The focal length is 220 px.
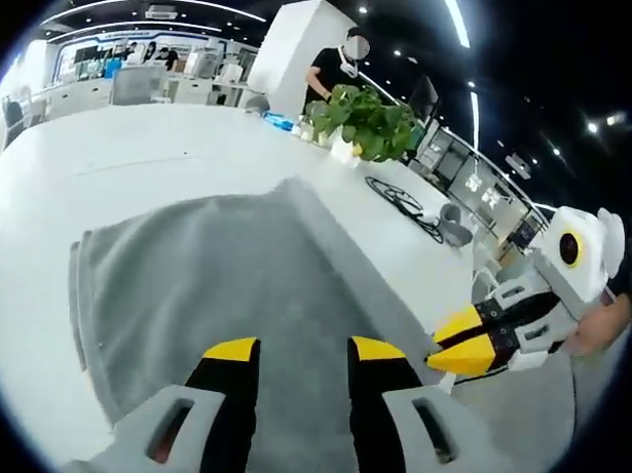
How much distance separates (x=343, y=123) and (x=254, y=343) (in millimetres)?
662

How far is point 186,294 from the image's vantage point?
0.532 ft

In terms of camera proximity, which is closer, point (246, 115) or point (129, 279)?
point (129, 279)

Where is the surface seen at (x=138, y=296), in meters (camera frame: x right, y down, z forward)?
(-0.153, 0.051, 0.136)

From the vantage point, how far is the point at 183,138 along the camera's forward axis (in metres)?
0.408

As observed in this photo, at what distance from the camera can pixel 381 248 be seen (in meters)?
0.373

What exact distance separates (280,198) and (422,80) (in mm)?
1950

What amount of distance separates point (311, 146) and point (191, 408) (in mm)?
799

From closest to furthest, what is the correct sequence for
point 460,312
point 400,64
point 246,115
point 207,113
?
point 460,312 < point 207,113 < point 246,115 < point 400,64

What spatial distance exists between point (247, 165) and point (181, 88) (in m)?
2.408

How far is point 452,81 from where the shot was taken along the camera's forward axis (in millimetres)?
2769

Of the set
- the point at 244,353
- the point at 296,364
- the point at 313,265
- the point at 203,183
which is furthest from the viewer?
the point at 203,183

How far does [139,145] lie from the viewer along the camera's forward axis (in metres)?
0.314

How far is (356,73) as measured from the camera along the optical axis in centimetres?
129.2

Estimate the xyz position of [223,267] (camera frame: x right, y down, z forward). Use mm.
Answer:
(-93, 31, 204)

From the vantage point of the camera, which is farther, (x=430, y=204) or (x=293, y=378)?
(x=430, y=204)

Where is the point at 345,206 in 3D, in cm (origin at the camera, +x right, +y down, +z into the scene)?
(6.2, -6.2, 44.6)

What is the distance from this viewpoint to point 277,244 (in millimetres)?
266

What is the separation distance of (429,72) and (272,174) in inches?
187.61

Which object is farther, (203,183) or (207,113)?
(207,113)

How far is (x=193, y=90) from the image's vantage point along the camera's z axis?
1781mm

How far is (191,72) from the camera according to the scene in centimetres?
219.3
